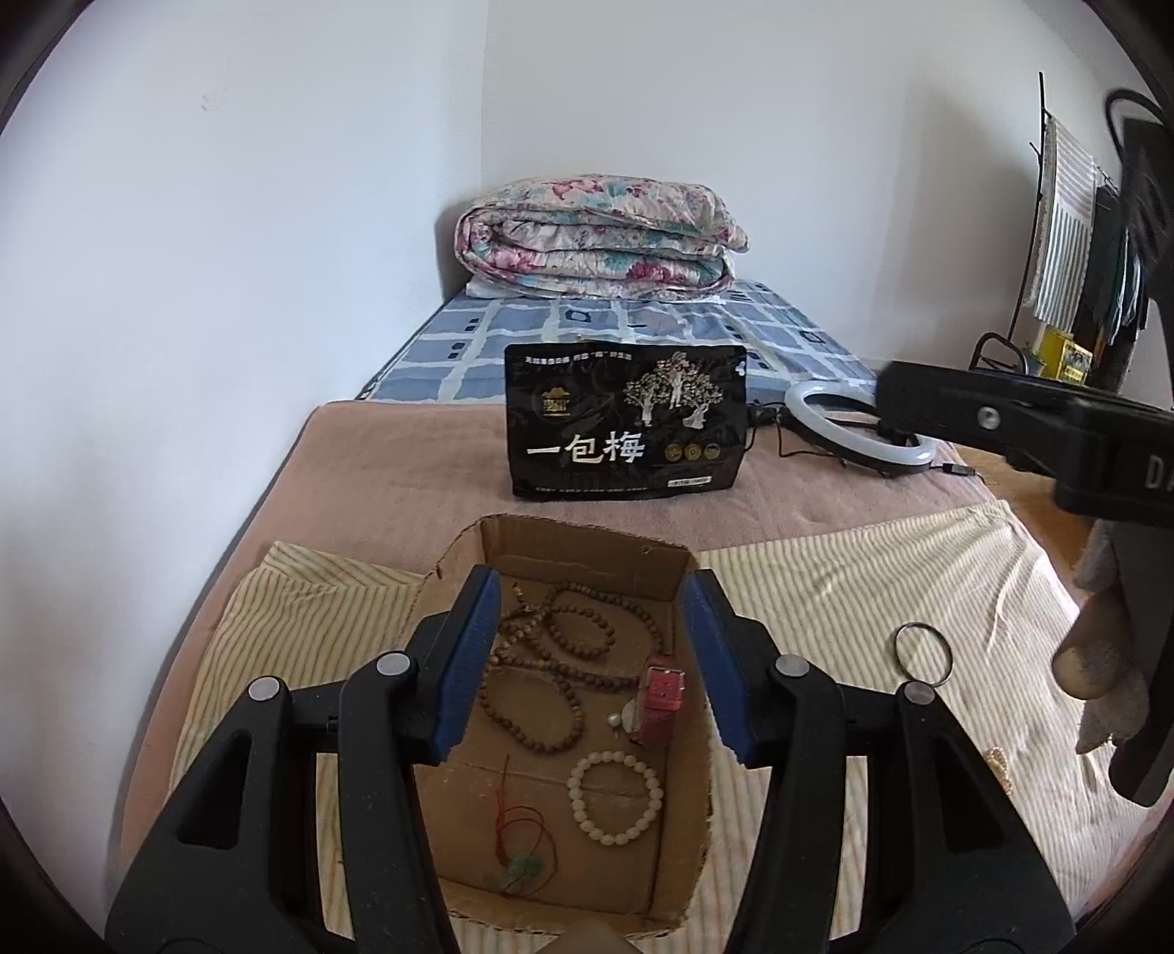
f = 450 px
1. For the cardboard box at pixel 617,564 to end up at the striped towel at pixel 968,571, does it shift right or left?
Right
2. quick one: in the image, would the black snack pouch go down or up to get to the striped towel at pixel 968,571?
Down
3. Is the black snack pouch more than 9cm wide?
Yes
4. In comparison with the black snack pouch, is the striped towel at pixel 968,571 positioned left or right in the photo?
Right
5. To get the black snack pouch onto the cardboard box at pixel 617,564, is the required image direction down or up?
Down
